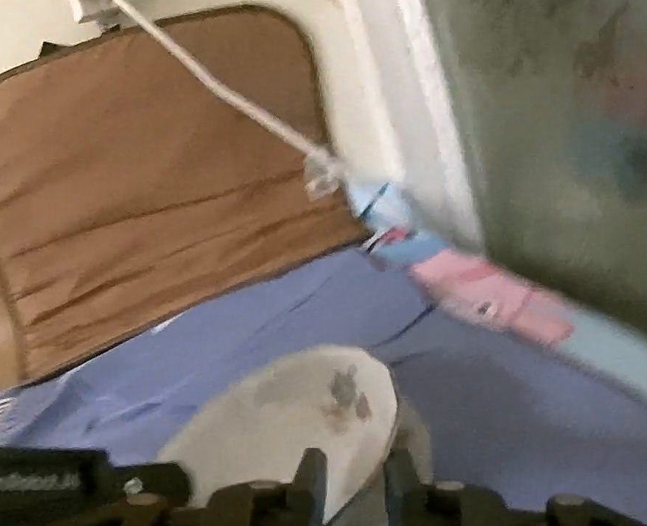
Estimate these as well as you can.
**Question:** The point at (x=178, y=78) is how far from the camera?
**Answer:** Around 50.1 cm

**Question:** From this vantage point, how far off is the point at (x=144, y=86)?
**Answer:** Around 49.2 cm

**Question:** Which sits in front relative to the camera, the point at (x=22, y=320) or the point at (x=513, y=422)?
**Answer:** The point at (x=513, y=422)

